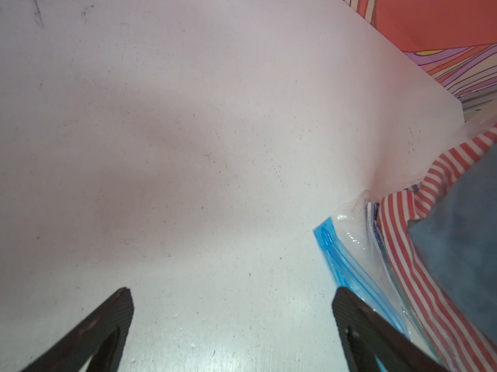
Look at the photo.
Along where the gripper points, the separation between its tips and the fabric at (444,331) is 69 mm.
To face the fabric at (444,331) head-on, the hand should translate 228 mm to the right and 145 mm down.
